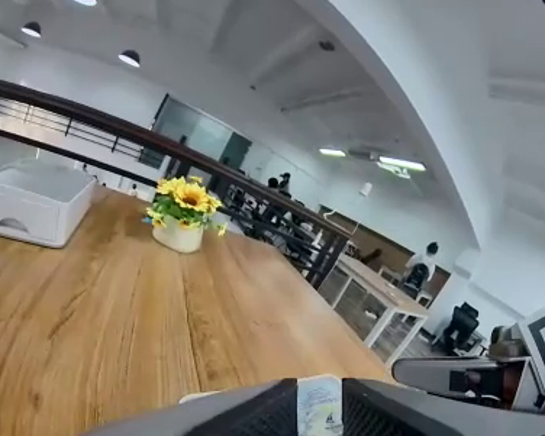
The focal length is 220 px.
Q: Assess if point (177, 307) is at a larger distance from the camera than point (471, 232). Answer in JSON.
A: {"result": false}
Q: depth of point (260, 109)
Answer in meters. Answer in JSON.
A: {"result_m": 5.94}
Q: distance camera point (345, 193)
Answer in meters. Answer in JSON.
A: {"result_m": 5.96}
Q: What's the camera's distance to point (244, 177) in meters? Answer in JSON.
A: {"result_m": 1.28}
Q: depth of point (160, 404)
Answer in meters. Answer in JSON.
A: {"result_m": 0.17}
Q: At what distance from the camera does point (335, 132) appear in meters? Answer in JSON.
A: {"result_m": 5.71}
